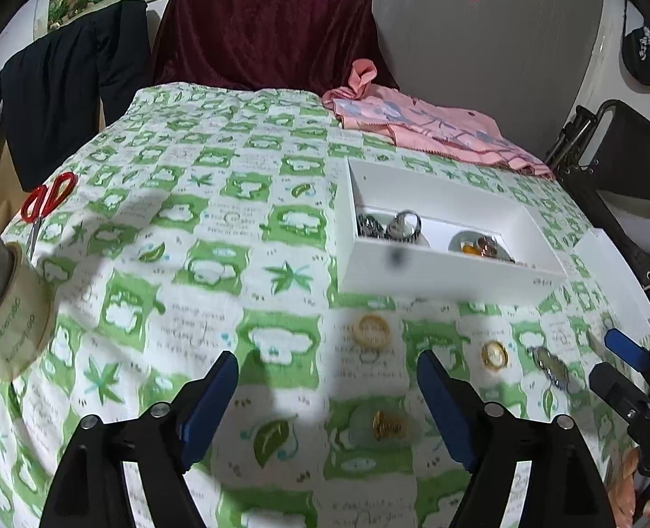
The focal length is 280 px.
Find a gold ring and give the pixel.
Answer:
[372,331]

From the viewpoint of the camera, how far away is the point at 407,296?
0.174 m

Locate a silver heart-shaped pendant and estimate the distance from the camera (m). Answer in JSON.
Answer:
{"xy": [550, 367], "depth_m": 0.146}

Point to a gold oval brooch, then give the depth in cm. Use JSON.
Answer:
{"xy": [494, 355], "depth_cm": 15.2}

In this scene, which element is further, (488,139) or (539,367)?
(488,139)

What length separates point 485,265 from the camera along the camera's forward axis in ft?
0.486

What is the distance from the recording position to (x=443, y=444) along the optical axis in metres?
0.110

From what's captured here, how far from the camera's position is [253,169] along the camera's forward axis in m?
0.248

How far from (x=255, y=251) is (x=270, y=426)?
109 millimetres

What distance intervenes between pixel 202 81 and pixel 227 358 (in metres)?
0.579

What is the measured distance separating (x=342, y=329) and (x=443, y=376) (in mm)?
71

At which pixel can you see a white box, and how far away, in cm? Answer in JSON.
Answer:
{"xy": [443, 268], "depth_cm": 15.2}

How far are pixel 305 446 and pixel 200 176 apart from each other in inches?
9.30

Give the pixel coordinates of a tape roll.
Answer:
[10,331]

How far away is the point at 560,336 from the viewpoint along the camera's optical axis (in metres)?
0.170

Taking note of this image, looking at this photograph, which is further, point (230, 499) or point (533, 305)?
point (533, 305)

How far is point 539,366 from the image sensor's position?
0.148 meters

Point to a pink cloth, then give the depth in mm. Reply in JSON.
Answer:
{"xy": [421, 121], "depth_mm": 419}

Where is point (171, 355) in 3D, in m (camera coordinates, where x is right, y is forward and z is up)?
(-0.079, 0.119, -0.045)

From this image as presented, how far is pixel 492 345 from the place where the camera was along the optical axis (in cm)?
15.7

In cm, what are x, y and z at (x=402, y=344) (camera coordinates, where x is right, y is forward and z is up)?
(4.4, 14.9, -4.6)

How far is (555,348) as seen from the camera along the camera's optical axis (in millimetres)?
161
